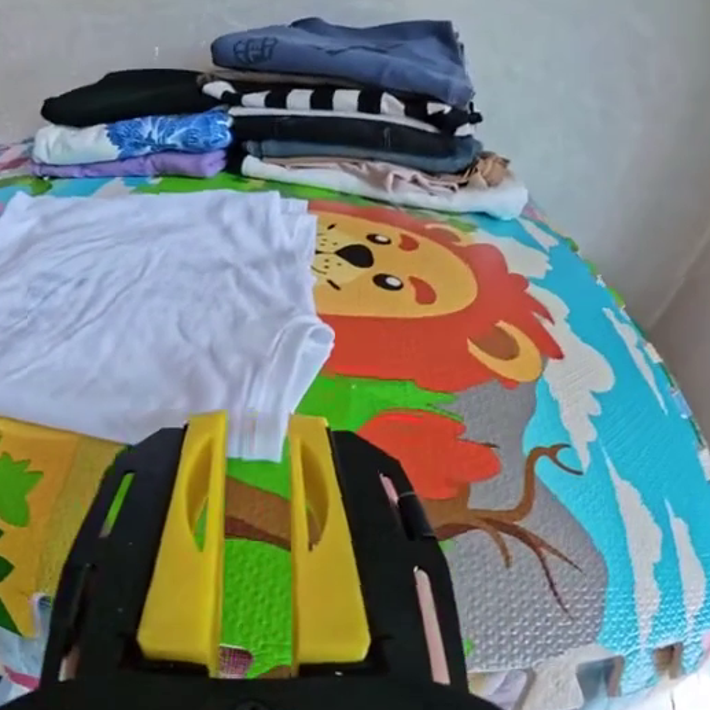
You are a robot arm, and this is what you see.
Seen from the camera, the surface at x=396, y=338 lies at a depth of 459 mm.
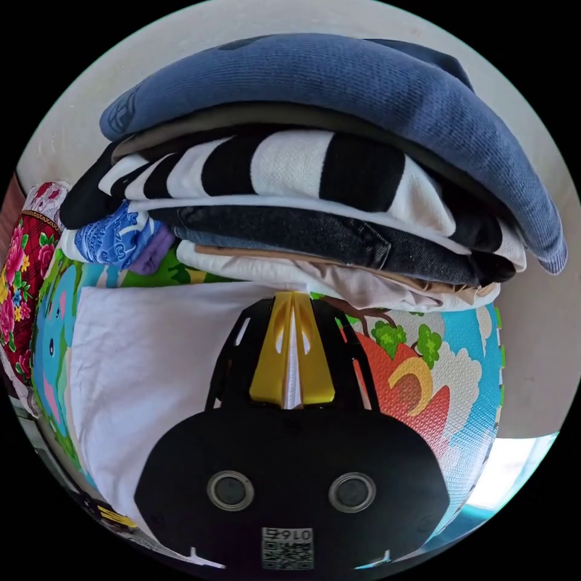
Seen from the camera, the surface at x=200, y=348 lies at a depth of 217 mm.
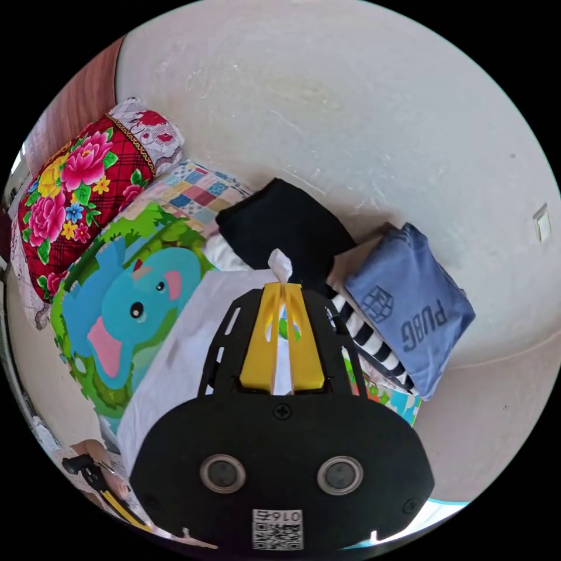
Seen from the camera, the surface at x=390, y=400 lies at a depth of 525 mm.
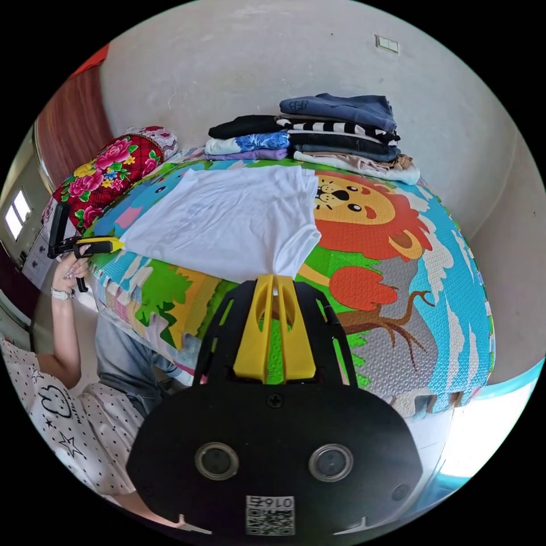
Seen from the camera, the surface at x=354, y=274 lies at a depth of 295 mm.
